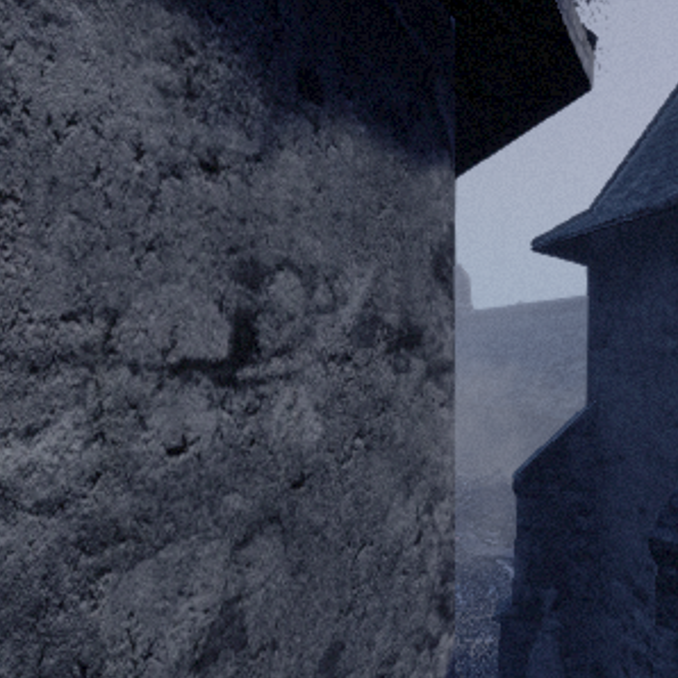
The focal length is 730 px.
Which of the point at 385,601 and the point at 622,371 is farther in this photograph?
the point at 622,371

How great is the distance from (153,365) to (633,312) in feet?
26.9

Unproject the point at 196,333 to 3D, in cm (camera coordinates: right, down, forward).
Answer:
(-36, -1, 182)

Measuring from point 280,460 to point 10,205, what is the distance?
110 cm

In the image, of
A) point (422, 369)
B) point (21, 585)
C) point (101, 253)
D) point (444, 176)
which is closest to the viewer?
point (21, 585)

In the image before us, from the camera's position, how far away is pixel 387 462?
2.80 meters

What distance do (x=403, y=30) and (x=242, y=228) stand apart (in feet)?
4.76

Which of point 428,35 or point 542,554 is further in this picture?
point 542,554

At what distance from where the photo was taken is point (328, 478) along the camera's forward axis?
94.5 inches

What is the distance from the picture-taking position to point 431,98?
127 inches

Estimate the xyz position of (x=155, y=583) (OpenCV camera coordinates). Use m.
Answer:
(-0.43, 0.57, 1.68)

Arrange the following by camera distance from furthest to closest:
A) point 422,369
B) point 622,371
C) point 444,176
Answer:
point 622,371 > point 444,176 > point 422,369

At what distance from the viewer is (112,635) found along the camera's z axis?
1.56 metres

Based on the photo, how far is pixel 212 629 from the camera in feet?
6.11

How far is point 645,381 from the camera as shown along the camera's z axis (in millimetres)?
8615

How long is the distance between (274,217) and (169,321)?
1.81 ft

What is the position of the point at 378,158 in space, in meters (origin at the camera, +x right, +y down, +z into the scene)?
(0.15, -0.68, 2.75)

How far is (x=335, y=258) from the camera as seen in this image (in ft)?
8.06

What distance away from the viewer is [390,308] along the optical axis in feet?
9.29

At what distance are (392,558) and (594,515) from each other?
7.56m

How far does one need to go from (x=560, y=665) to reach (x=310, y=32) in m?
9.50

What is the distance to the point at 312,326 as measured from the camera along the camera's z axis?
2.32 metres
